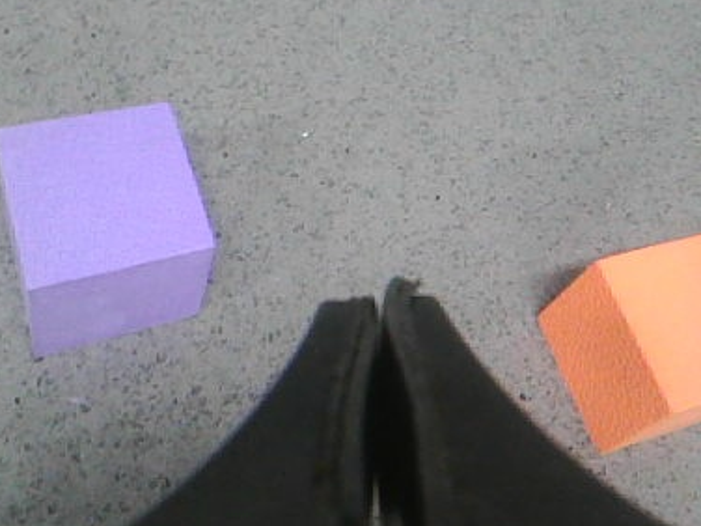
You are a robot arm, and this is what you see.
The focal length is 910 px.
<question>What's the depth to the spot at pixel (396,45)?</question>
<answer>roughly 44.7 cm</answer>
<question>Say the depth of the spot at pixel (258,415).</question>
<answer>roughly 9.0 cm</answer>
<question>What's the as-the-crow-flies distance from the spot at pixel (142,265) to the spot at pixel (396,45)?</question>
<answer>roughly 20.1 cm</answer>
<question>what is the distance from camera to the spot at pixel (226,304) minus the distance to the spot at pixel (34,166)</question>
<answer>roughly 5.9 cm</answer>
